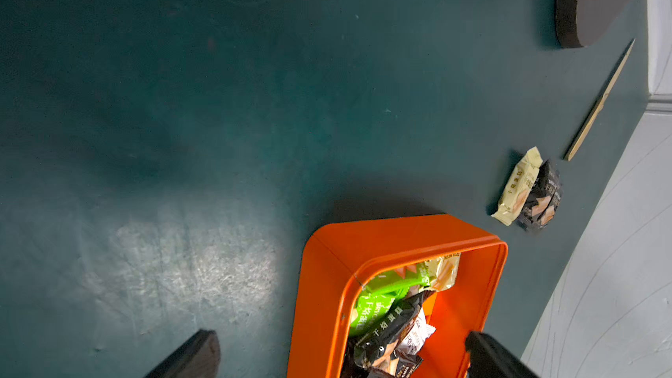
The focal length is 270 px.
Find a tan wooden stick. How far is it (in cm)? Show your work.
Location: (615, 75)
Endpoints: (566, 160), (631, 50)
Apparent span = √((631 − 566)² + (160 − 50)²) = 128 px
Real span ≈ 21.0 cm
Distance = focal length × real span / apparent span = 270 × 21.0 / 128 = 44.3 cm
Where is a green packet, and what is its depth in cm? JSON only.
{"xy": [390, 285], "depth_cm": 18.3}
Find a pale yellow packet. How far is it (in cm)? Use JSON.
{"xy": [524, 175], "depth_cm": 31.2}
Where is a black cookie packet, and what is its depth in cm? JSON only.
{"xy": [544, 197], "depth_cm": 34.6}
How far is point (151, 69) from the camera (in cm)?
11.3
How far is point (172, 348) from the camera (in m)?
0.156
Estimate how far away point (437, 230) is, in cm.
21.6
